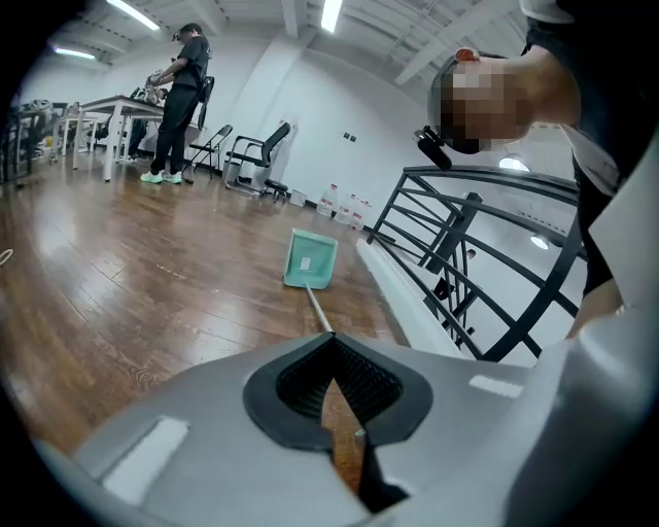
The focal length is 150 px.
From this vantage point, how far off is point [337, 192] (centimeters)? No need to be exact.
It's roughly 232 cm from the lens.
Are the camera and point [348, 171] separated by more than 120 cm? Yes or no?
Yes.
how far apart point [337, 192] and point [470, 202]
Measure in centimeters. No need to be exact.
I get 198 cm.
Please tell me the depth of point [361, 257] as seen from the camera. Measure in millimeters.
Point [361, 257] sits about 1398 mm away.
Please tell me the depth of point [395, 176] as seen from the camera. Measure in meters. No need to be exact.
2.33 m from the camera.
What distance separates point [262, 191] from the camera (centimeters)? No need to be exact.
About 180 cm.
